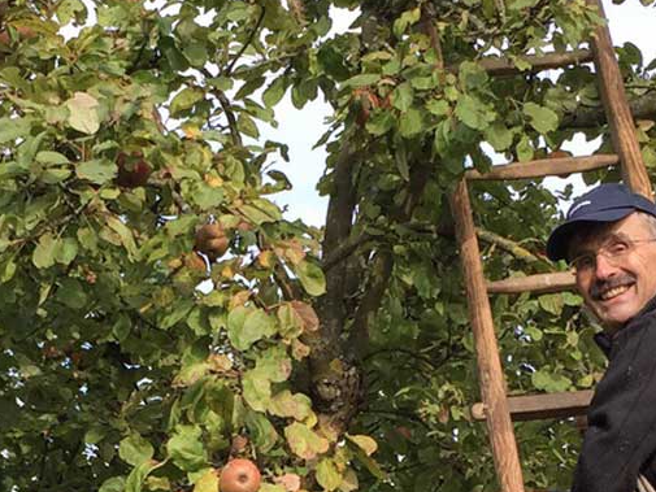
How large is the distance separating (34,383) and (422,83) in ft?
6.50

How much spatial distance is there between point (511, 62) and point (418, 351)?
1.59 metres

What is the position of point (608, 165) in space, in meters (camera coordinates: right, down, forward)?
(0.78, -0.22, 5.03)

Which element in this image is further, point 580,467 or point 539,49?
point 539,49

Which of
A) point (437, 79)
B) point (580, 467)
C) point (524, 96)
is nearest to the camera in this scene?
point (580, 467)

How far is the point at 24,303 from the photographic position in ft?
18.9

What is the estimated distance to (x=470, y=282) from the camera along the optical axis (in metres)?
4.83

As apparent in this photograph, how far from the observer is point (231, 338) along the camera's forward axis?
168 inches

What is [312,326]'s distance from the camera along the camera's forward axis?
4672 millimetres

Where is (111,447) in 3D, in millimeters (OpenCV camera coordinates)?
(-708, 657, 5850)

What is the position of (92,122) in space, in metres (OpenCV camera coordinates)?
(-0.59, -0.31, 4.49)

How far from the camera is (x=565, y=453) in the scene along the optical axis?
20.3ft

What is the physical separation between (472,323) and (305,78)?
35.8 inches

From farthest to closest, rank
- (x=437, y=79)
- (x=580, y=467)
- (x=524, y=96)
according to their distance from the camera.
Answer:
(x=524, y=96), (x=437, y=79), (x=580, y=467)

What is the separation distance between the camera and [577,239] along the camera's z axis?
3673mm

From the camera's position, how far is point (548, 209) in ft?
21.2

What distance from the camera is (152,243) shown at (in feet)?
14.9

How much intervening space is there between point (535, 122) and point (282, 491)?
1.29 m

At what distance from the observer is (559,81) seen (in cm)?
537

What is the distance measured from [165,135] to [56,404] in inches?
66.1

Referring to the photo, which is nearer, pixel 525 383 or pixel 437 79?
pixel 437 79

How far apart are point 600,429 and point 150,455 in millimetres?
1521
